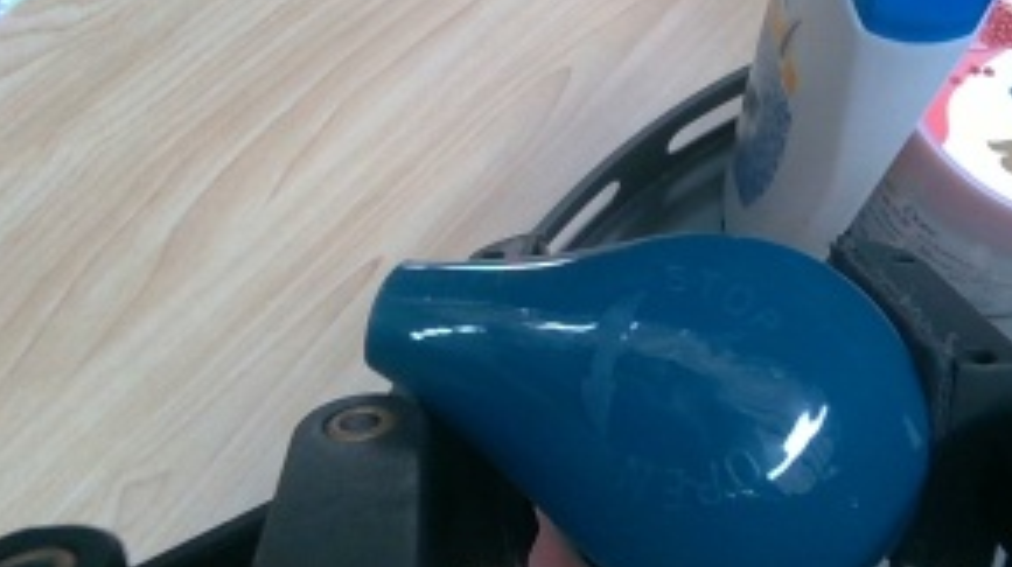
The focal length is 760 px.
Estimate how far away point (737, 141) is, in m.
0.222
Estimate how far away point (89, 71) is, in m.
0.286
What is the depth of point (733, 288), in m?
0.079
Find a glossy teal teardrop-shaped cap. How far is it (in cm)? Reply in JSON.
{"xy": [674, 379], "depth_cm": 7.3}
